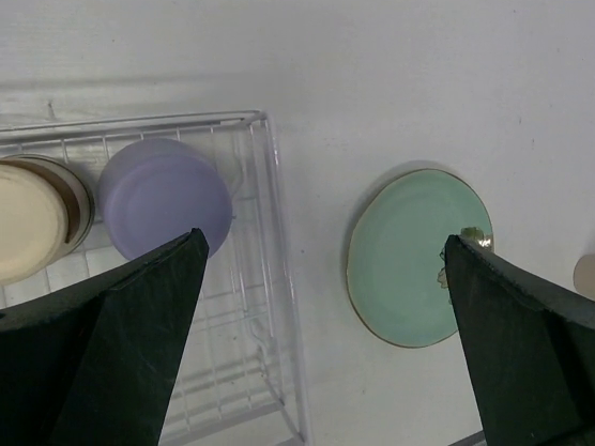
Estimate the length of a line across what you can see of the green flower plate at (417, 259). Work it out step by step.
True span: about 19.7 cm
Edges: (381, 338), (446, 171)
Apparent span = sqrt((446 - 381)^2 + (338 - 171)^2) = 179 px
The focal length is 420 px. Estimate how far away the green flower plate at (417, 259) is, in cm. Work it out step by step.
Distance = focal length * true span / apparent span = 420 * 19.7 / 179 = 46.2 cm
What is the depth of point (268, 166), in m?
0.408
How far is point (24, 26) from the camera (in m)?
0.321
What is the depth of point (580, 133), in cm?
59.8
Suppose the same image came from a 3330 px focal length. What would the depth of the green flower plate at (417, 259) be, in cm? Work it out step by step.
Distance = focal length * true span / apparent span = 3330 * 19.7 / 179 = 366.5 cm
